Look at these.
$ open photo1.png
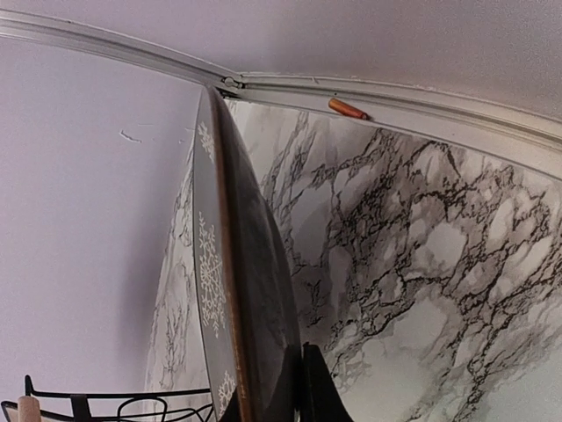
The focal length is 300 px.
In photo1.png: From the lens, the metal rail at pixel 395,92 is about 8.5 inches away.
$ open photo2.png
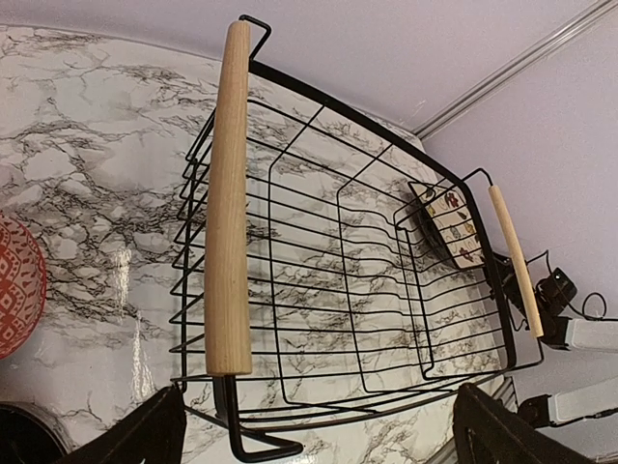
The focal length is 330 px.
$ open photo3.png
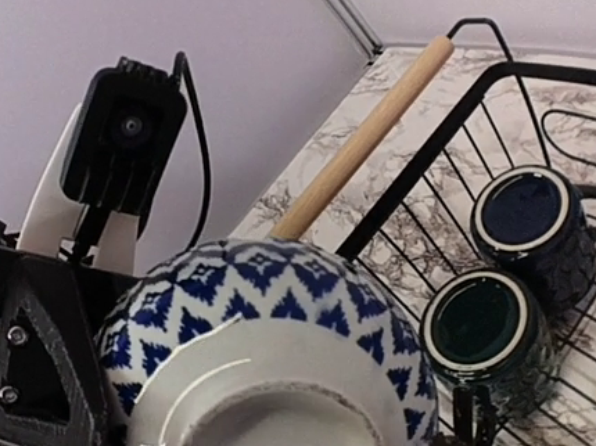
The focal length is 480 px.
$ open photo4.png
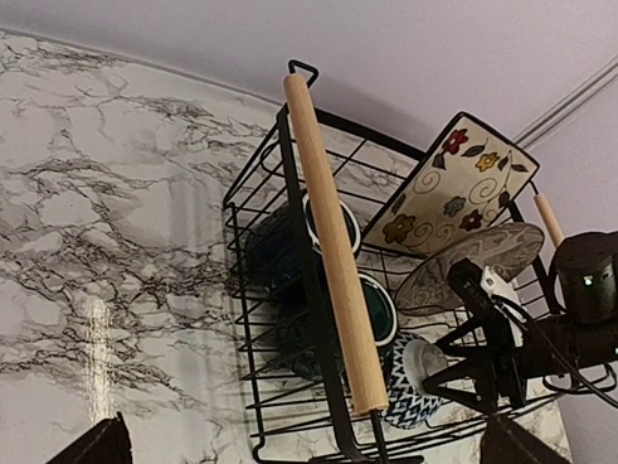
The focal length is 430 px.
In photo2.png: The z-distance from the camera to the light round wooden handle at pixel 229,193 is 5.7 inches.
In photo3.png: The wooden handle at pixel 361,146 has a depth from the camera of 12.4 inches.
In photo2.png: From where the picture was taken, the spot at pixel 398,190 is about 26.2 inches away.
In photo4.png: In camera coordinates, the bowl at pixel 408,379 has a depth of 16.1 inches.
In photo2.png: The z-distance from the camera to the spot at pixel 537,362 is 25.0 inches.
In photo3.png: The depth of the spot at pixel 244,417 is 3.7 inches.
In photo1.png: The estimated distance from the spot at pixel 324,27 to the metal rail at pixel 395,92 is 3.2 inches.
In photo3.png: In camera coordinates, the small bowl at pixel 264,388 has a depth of 3.7 inches.
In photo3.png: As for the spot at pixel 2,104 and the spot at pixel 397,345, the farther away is the spot at pixel 2,104.
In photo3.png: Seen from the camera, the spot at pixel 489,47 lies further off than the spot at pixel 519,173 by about 11.5 inches.
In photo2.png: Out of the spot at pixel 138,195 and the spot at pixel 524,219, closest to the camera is the spot at pixel 138,195.
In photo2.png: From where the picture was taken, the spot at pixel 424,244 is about 25.1 inches away.
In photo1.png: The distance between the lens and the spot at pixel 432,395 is 4.9 inches.
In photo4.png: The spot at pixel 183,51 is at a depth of 21.0 inches.
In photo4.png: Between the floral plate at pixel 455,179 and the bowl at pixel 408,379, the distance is 10.2 inches.
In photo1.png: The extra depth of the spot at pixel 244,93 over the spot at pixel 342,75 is 5.7 inches.
